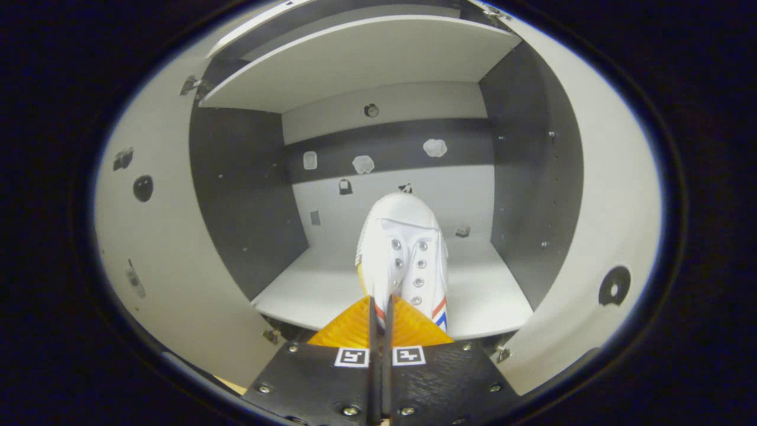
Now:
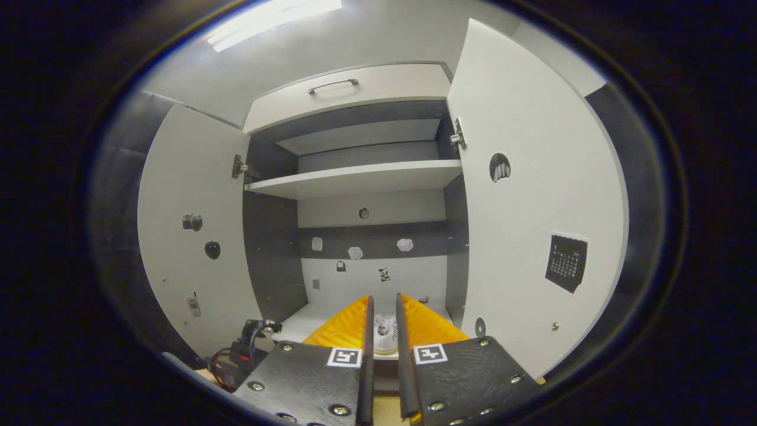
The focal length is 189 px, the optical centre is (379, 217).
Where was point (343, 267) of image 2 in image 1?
[348, 188]
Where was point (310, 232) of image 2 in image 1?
[300, 146]
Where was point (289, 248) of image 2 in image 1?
[273, 173]
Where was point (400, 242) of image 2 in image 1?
[427, 145]
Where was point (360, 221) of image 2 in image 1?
[367, 121]
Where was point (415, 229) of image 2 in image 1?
[448, 127]
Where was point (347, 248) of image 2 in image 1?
[351, 159]
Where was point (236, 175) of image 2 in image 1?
[186, 92]
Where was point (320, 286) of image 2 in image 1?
[320, 220]
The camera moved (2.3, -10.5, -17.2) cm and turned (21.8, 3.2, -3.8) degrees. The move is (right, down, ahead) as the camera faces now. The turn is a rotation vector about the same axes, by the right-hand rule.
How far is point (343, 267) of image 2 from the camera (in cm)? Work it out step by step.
Match in image 1: (348, 188)
Lens distortion: too large to triangulate
Depth ≈ 59.7 cm
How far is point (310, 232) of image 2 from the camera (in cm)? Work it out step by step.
Match in image 1: (300, 146)
Lens distortion: too large to triangulate
Depth ≈ 62.2 cm
